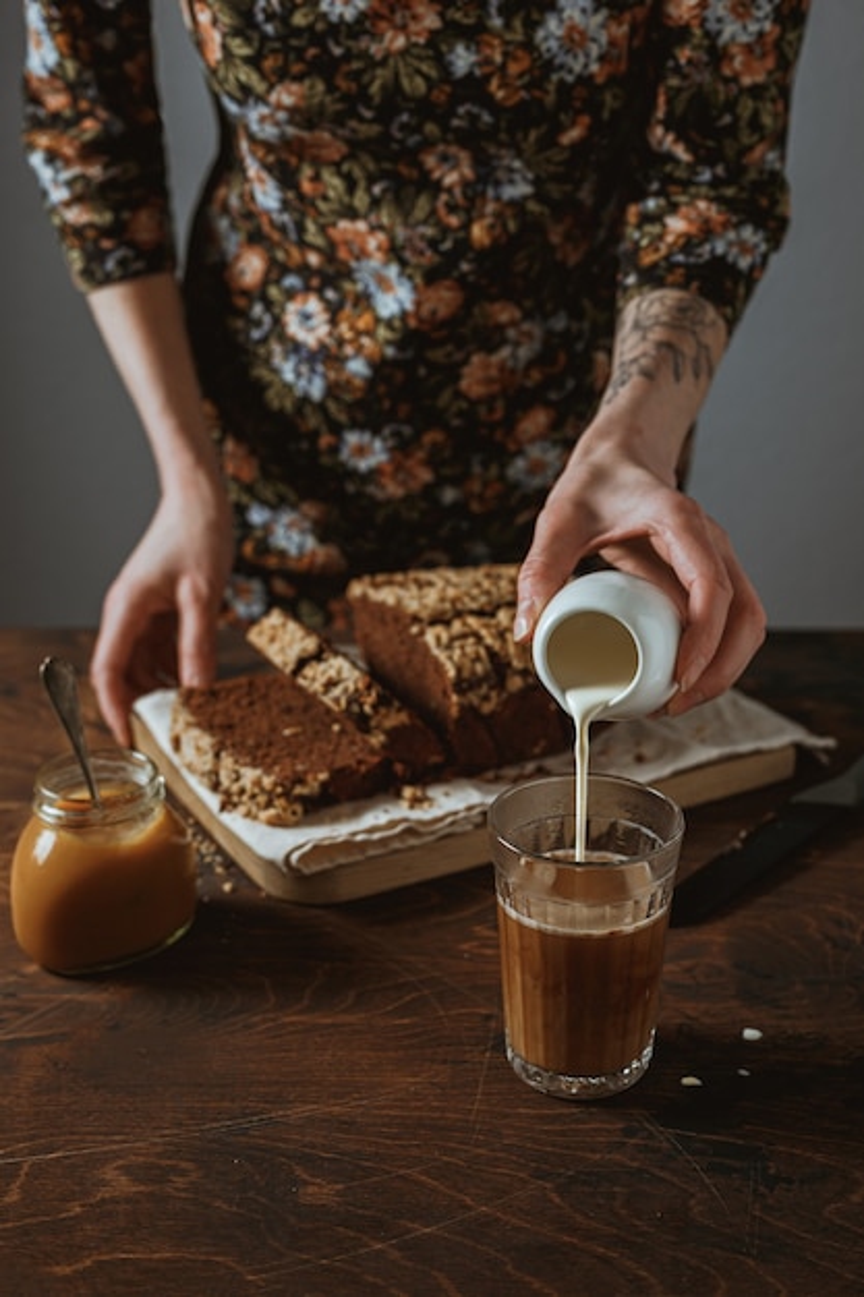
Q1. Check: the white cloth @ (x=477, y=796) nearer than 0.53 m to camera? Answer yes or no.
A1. No

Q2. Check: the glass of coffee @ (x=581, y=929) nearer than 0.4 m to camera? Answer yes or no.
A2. No

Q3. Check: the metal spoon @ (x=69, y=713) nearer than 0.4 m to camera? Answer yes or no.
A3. No

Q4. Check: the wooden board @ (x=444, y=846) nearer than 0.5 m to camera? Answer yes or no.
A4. No

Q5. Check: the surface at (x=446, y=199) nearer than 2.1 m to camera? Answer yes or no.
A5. Yes

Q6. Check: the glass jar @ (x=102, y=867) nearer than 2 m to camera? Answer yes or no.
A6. Yes

